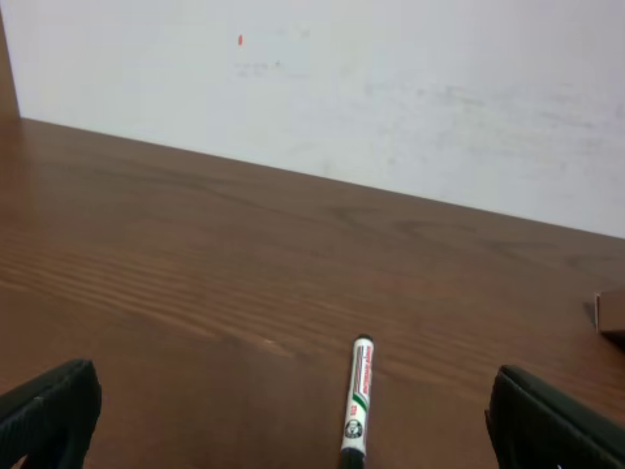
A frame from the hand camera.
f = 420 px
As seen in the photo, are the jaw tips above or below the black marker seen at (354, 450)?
The jaw tips appear above the black marker seen at (354, 450) in the photo.
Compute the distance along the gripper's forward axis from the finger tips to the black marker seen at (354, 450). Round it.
4 in forward.
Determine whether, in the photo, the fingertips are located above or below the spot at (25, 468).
In the photo, the fingertips are above the spot at (25, 468).
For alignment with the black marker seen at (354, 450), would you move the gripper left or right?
Going by the photo, right.
